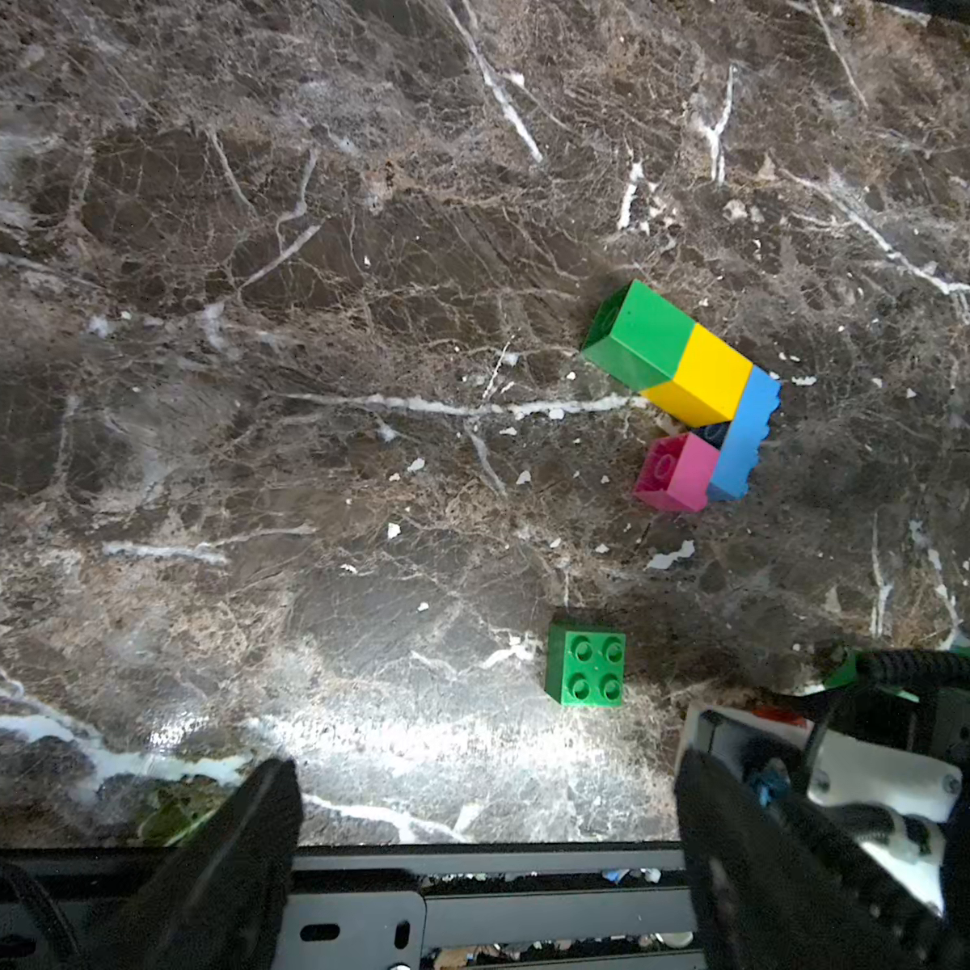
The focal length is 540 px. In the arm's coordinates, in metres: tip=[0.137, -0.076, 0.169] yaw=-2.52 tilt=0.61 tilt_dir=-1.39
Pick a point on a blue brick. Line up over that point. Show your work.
Blue brick: at (760, 398)
Spot straight below the gripper: (378, 616)
Error right in the picture ≈ 0.188 m
Error up in the picture ≈ 0.097 m
Picture right, in the arm's axes = (cos(yaw), sin(yaw)) = (cos(-2.52), sin(-2.52)) = (-0.813, -0.582)
Picture up, in the arm's axes = (-sin(yaw), cos(yaw)) = (0.582, -0.813)
Move = error right × picture right + error up × picture up = 0.188 × (-0.813, -0.582) + 0.097 × (0.582, -0.813) = (-0.096, -0.188) m
Target = tip + move = (0.137, -0.076) + (-0.096, -0.188) = (0.041, -0.264) m
Length of the move = √((-0.096)² + (-0.188)²) = 0.211 m
Already lined up (within 0.02 m)? 0.211 ≥ 0.02, so no
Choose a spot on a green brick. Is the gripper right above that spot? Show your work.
Green brick: at (587, 651)
Spot straight below the gripper: (378, 616)
Error right in the picture ≈ 0.094 m
Error up in the picture ≈ -0.017 m
Picture right, in the arm's axes = (cos(yaw), sin(yaw)) = (cos(-2.52), sin(-2.52)) = (-0.813, -0.582)
Picture up, in the arm's axes = (-sin(yaw), cos(yaw)) = (0.582, -0.813)
Move = error right × picture right + error up × picture up = 0.094 × (-0.813, -0.582) + (-0.017) × (0.582, -0.813) = (-0.086, -0.041) m
Target = tip + move = (0.137, -0.076) + (-0.086, -0.041) = (0.051, -0.117) m
Length of the move = √((-0.086)² + (-0.041)²) = 0.095 m
Lined up (within 0.02 m)? 0.095 ≥ 0.02, so no
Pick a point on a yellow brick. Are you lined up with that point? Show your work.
Yellow brick: at (700, 395)
Spot straight below the gripper: (378, 616)
Error right in the picture ≈ 0.152 m
Error up in the picture ≈ 0.097 m
Picture right, in the arm's axes = (cos(yaw), sin(yaw)) = (cos(-2.52), sin(-2.52)) = (-0.813, -0.582)
Picture up, in the arm's axes = (-sin(yaw), cos(yaw)) = (0.582, -0.813)
Move = error right × picture right + error up × picture up = 0.152 × (-0.813, -0.582) + 0.097 × (0.582, -0.813) = (-0.067, -0.167) m
Target = tip + move = (0.137, -0.076) + (-0.067, -0.167) = (0.070, -0.243) m
Length of the move = √((-0.067)² + (-0.167)²) = 0.180 m
Lined up (within 0.02 m)? 0.180 ≥ 0.02, so no
